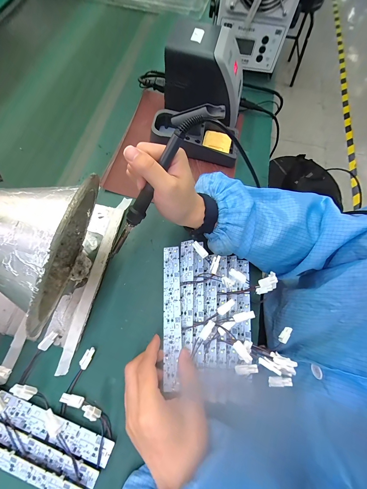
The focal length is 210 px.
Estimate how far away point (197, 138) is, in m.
0.36
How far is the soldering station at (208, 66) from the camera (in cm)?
41.7
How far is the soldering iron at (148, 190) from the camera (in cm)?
25.4
